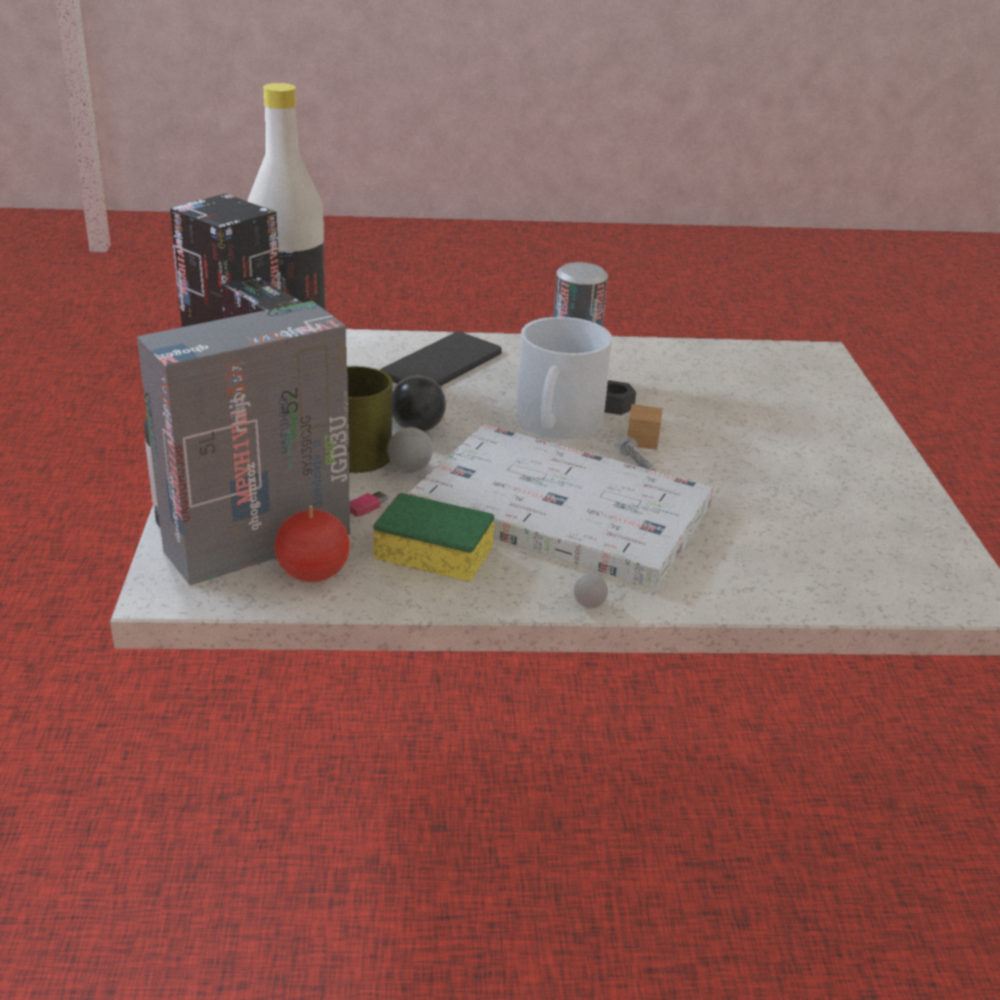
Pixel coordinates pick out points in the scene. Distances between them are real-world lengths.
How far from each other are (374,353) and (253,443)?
1.437 ft

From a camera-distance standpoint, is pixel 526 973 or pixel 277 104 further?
pixel 526 973

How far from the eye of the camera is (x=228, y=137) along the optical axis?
11.365 feet

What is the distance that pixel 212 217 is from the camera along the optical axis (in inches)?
42.46

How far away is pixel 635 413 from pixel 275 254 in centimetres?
38.2

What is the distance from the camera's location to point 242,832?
1.551 m

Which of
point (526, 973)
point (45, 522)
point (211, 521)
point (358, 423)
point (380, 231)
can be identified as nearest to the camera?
point (211, 521)

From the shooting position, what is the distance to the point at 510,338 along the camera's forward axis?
1404 millimetres

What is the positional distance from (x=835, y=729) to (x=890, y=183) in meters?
2.426

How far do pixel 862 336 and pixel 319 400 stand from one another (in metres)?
2.364

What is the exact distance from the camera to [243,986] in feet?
4.458

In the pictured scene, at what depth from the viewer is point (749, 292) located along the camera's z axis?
10.660 feet

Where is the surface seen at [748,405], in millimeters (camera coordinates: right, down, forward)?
(269, -102, 1287)

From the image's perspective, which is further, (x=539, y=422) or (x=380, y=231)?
(x=380, y=231)

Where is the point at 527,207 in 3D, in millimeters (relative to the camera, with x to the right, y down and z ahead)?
(84, -894, 3640)

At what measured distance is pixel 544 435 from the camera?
1203 millimetres

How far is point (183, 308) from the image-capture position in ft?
3.751
